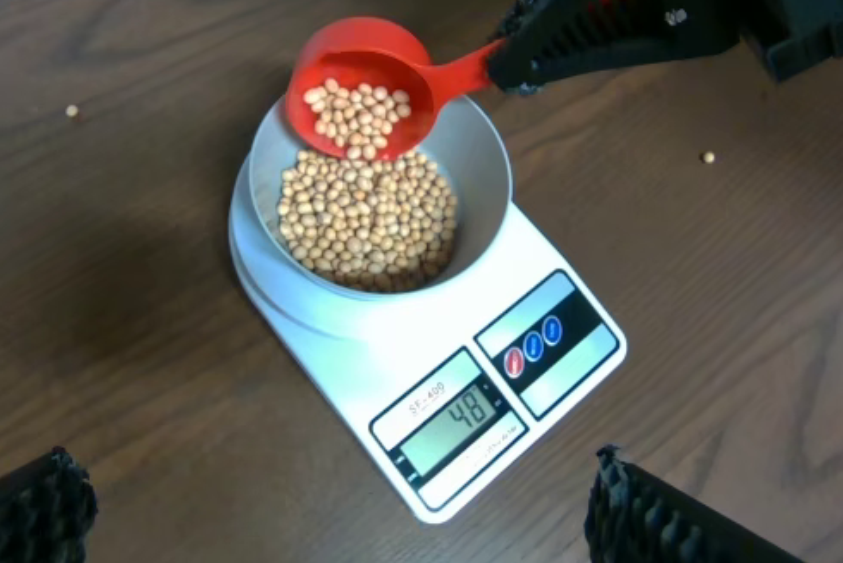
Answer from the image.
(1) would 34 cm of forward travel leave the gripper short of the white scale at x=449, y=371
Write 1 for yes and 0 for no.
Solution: 0
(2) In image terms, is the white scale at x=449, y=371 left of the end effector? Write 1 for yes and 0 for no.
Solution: 0
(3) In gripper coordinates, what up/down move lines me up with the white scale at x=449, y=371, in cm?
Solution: down: 9.1 cm
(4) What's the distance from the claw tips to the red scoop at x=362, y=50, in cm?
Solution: 18.9 cm
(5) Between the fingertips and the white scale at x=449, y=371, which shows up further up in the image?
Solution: the white scale at x=449, y=371
